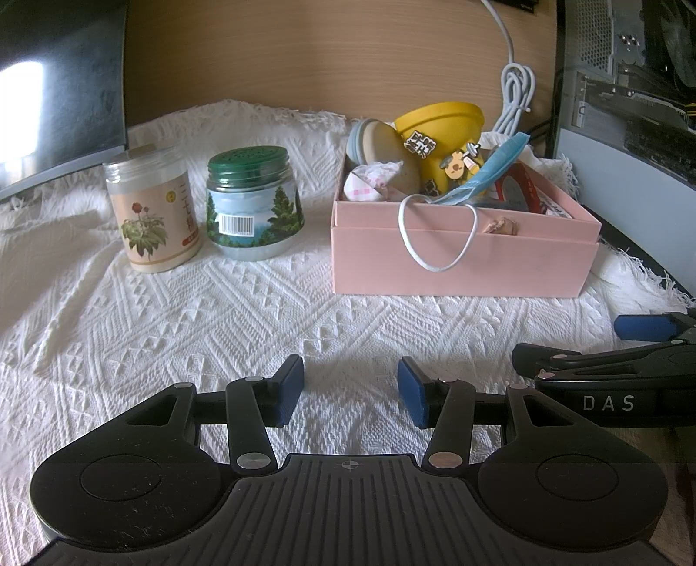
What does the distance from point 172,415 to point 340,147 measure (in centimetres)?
37.2

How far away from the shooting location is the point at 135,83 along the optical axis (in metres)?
0.33

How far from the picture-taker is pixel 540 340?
179 mm

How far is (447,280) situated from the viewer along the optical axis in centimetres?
20.5

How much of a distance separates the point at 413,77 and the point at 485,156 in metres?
0.16

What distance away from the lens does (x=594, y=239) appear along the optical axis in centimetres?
18.5

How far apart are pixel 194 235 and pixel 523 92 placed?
0.44 metres

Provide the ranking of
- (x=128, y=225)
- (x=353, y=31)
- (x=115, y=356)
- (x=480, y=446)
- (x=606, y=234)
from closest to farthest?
(x=480, y=446)
(x=115, y=356)
(x=128, y=225)
(x=606, y=234)
(x=353, y=31)

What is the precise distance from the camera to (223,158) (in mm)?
228

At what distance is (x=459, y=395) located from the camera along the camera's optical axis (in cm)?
8.9

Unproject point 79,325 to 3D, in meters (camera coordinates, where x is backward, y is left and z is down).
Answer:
(-0.182, 0.206, 0.029)

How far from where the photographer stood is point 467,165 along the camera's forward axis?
0.27 meters

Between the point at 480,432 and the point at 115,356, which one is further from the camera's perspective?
the point at 115,356

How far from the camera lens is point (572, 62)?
273mm

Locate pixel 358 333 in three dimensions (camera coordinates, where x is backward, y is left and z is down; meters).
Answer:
(-0.190, -0.005, 0.027)

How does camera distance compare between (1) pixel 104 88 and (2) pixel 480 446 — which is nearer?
(2) pixel 480 446

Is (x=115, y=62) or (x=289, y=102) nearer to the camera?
(x=115, y=62)

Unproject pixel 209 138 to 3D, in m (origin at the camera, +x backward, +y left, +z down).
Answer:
(-0.343, 0.173, -0.183)

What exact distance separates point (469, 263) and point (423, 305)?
0.134 ft

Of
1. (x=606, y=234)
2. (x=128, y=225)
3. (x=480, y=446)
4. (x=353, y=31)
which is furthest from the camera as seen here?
(x=353, y=31)

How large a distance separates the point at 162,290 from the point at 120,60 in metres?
0.26

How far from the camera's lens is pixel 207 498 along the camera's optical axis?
0.04 metres

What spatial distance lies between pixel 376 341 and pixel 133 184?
0.21m
